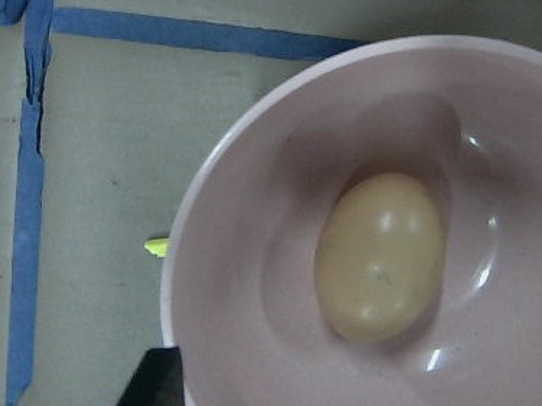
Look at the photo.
Q: What's the along-axis gap between the gripper tips and the egg? [millimeters] Digits only.
A: 49
Q: Teleop check: in the wrist view, should I jog up or down to line up with the egg, and how far? [millimeters] Digits only. Positive means up.
A: +10
